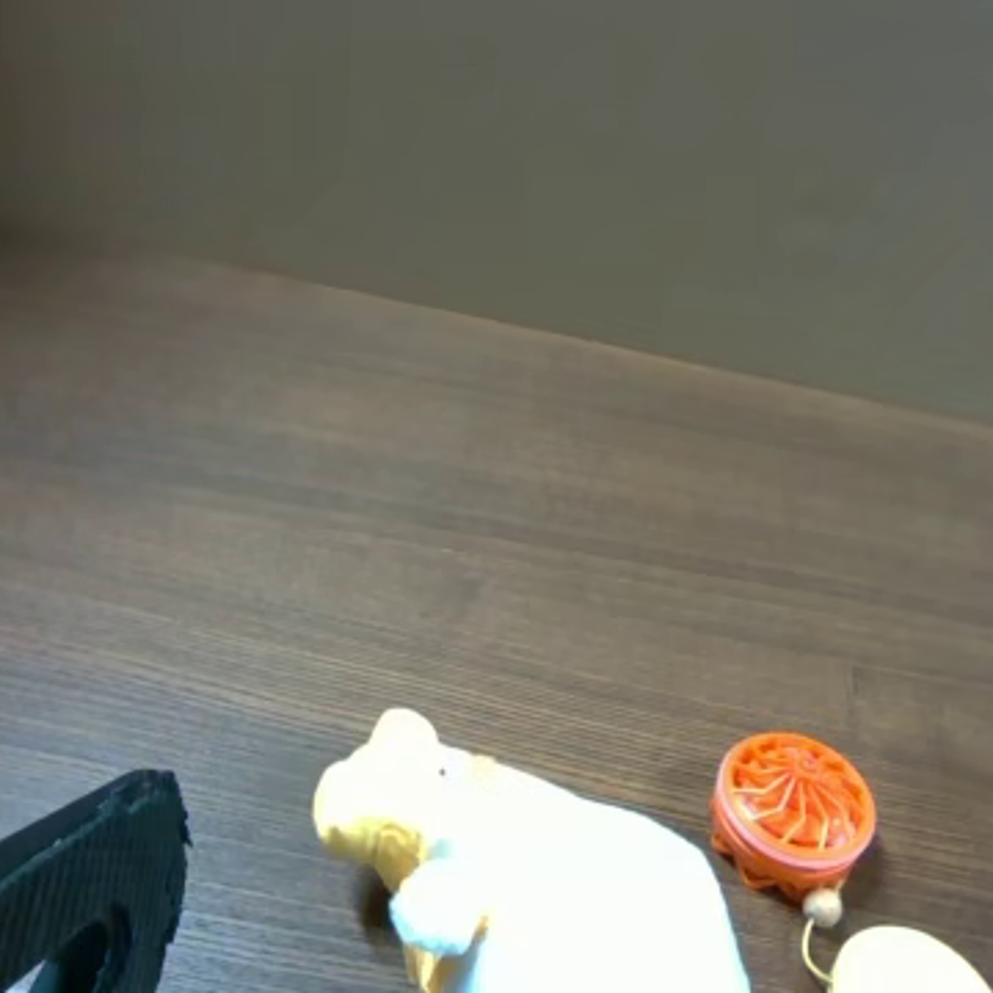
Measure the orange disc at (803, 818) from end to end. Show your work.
Real span ≈ 5.0 cm
Edges: (715, 793), (869, 837)
Span in the image = √((869 − 715)² + (837 − 793)²) = 160 px
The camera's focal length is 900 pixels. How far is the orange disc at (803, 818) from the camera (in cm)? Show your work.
Depth = focal length × real span ÷ span in the image = 900 × 5.0 ÷ 160 = 28.1 cm
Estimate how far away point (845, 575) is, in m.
0.441
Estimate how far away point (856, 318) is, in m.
0.594
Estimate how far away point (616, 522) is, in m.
0.447
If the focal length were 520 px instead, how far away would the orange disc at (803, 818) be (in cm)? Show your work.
Depth = focal length × real span ÷ span in the image = 520 × 5.0 ÷ 160 = 16.2 cm
